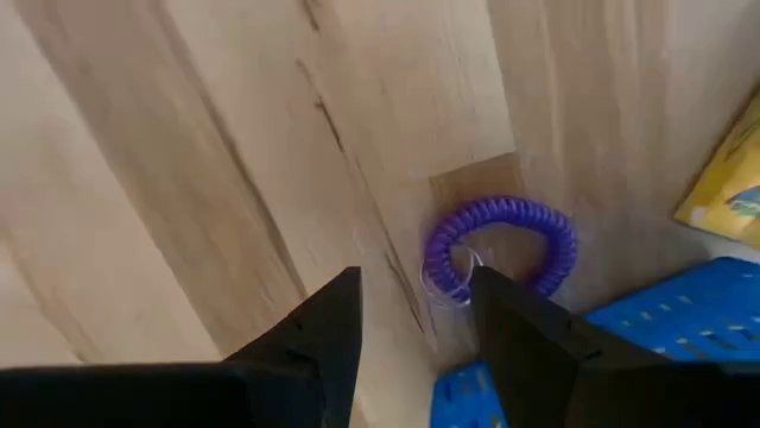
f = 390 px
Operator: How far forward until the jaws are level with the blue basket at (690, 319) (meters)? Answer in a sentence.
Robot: In the gripper's forward direction, the gap from the tips to the blue basket at (690, 319) measures 0.012 meters.
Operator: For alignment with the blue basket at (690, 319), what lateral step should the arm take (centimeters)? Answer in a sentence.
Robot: Relative to the jaws, the side-to-side position of the blue basket at (690, 319) is 9.1 centimeters right.
